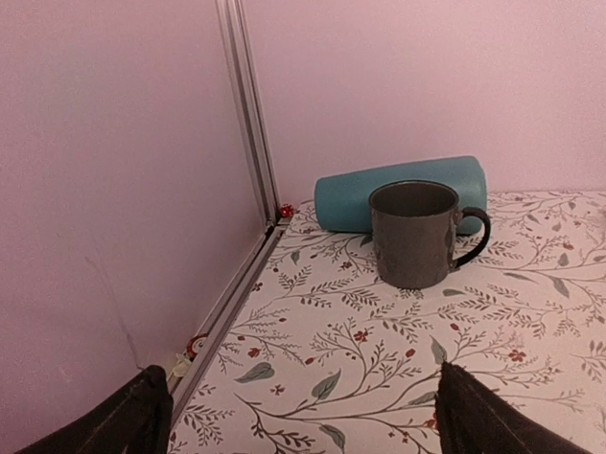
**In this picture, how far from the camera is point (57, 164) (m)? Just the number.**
0.200

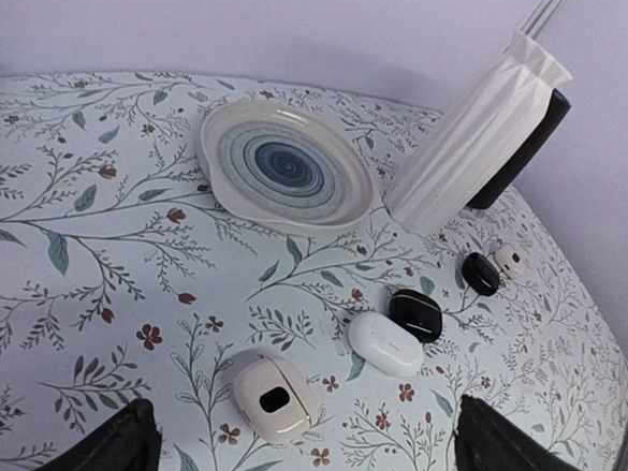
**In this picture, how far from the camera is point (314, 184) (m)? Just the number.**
0.364

